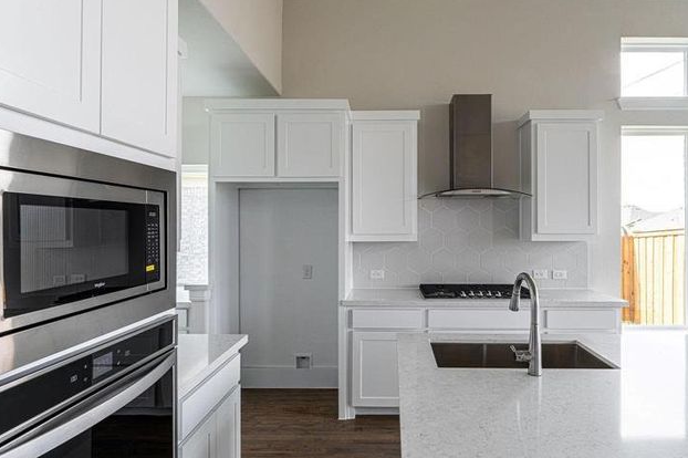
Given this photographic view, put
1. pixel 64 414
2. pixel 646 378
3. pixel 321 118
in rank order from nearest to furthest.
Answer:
pixel 64 414, pixel 646 378, pixel 321 118

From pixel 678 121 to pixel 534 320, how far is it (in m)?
3.45

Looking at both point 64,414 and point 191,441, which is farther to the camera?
point 191,441

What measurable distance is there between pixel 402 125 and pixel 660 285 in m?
2.58

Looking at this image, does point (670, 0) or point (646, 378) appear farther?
point (670, 0)

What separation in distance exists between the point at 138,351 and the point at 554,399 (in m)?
1.12

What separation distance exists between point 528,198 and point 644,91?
147 cm

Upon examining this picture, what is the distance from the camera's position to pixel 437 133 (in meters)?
4.46

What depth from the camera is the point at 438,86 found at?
4476mm

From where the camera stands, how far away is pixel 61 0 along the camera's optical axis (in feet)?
3.61

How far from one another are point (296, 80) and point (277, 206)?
1055 millimetres

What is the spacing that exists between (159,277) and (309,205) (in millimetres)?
3105

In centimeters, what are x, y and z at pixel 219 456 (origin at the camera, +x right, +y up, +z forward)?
(-48, -89, 218)

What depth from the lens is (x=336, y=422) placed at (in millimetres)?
3783

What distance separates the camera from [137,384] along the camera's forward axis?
132 centimetres

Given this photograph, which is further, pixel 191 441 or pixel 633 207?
pixel 633 207

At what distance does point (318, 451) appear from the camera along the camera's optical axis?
129 inches

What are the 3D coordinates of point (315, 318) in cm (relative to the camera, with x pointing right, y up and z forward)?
(-22, -74, 457)

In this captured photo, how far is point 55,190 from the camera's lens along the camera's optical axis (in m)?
1.05

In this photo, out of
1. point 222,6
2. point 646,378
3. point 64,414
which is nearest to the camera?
point 64,414

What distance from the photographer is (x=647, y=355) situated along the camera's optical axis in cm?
197

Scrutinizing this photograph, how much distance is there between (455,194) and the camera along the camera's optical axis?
4.06 metres

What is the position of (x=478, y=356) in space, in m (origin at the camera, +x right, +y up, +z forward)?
(0.57, -0.54, 2.26)
